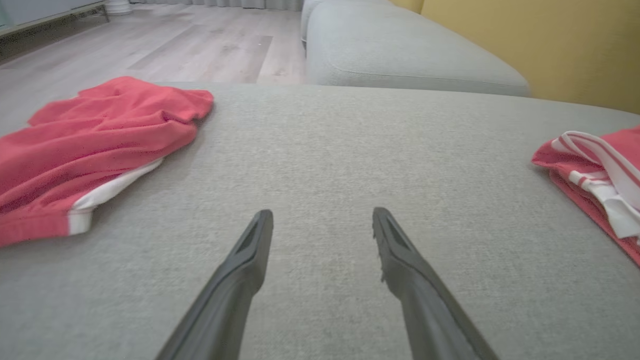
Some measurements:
| the yellow wall at pixel (x=537, y=41) / pixel (x=234, y=110) distance | 33.7 inches |
| measured depth of the yellow wall at pixel (x=537, y=41) | 27.4 inches |
| true distance pixel (x=288, y=35) to pixel (x=292, y=43) | 10.0 inches |
| proximity winner pixel (x=308, y=142) vs pixel (x=288, y=35) | pixel (x=308, y=142) |
| depth of pixel (x=37, y=251) | 6.4 inches |
| pixel (x=189, y=147) distance from lens | 9.9 inches |
| pixel (x=234, y=110) distance from viewpoint | 12.3 inches |
